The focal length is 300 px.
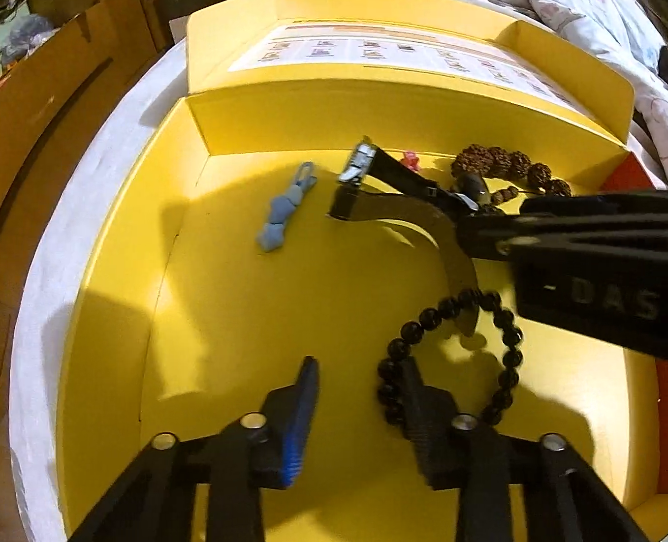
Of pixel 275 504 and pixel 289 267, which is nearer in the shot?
pixel 275 504

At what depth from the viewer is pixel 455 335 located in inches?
5.12

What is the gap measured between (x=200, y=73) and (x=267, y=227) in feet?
0.405

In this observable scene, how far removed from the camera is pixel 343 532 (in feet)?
0.302

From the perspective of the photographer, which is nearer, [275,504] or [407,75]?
[275,504]

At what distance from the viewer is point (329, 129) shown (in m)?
0.180

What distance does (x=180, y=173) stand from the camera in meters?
0.165

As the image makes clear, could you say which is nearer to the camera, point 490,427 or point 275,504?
point 490,427

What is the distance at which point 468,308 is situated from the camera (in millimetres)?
121

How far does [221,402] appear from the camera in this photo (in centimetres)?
12.2

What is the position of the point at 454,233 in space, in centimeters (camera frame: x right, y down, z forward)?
(5.5, -1.8, 13.1)

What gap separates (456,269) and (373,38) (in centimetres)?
22.0

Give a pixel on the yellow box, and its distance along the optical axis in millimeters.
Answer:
(235,313), 142 millimeters

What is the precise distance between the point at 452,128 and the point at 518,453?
0.180m

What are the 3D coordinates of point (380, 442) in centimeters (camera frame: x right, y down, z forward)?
(1.8, 7.1, 11.1)

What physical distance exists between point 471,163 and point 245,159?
0.145 m

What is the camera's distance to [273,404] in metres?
0.089

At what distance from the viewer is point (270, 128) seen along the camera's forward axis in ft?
0.591
